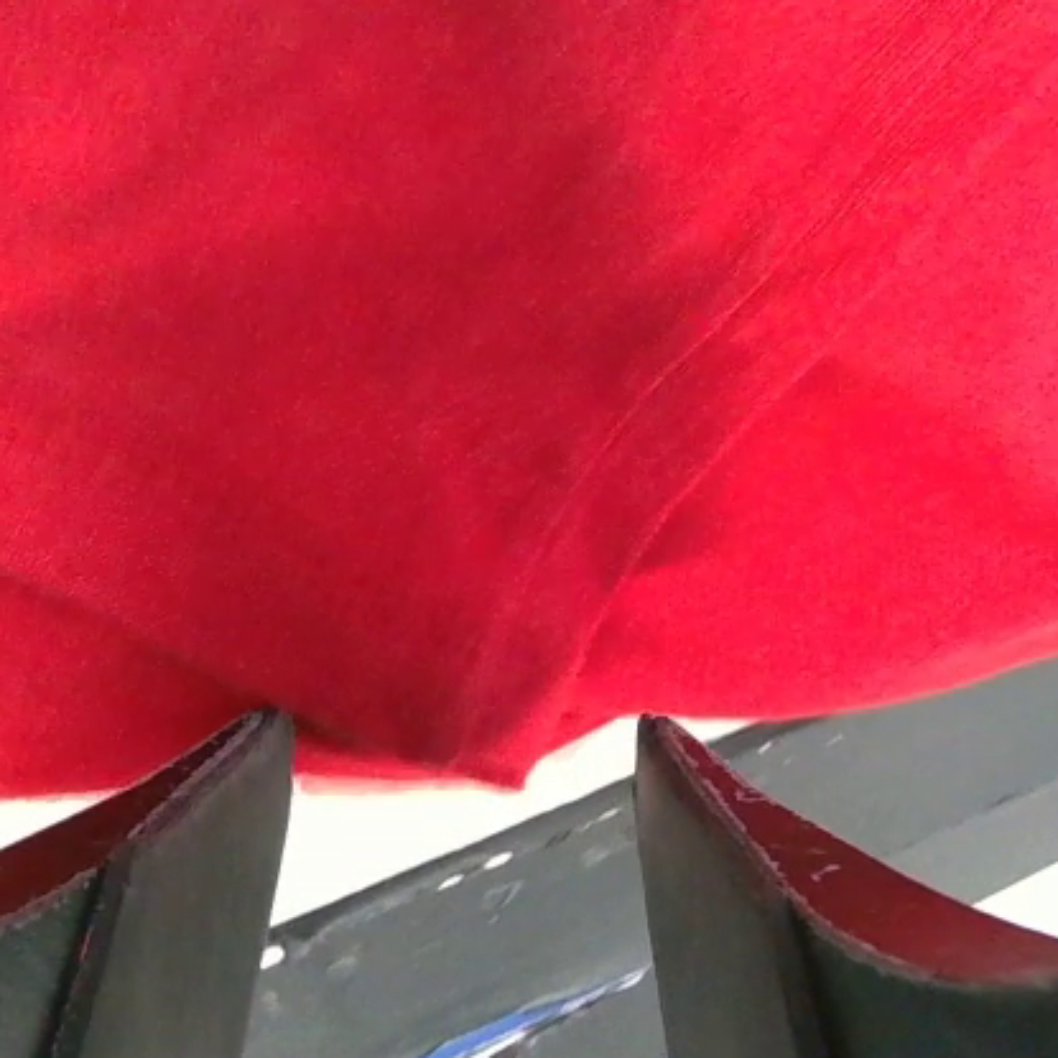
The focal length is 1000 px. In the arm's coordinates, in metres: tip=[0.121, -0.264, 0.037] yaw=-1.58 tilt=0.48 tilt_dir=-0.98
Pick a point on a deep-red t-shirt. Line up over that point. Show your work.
Deep-red t-shirt: at (449, 378)
Where the gripper would land: (435, 685)
Gap right in the picture ≈ 0.006 m
Gap up in the picture ≈ 0.048 m
Picture right, in the arm's axes = (cos(yaw), sin(yaw)) = (cos(-1.58), sin(-1.58)) = (-0.009, -1.000)
Picture up, in the arm's axes = (-sin(yaw), cos(yaw)) = (1.000, -0.009)
Move = gap right × picture right + gap up × picture up = 0.006 × (-0.009, -1.000) + 0.048 × (1.000, -0.009) = (0.048, -0.006) m
Goal = tip + move = (0.121, -0.264) + (0.048, -0.006) = (0.169, -0.270) m
Distance to move = √(0.048² + (-0.006)²) = 0.048 m
Lined up to begin with (within 0.02 m)? 0.048 ≥ 0.02, so no
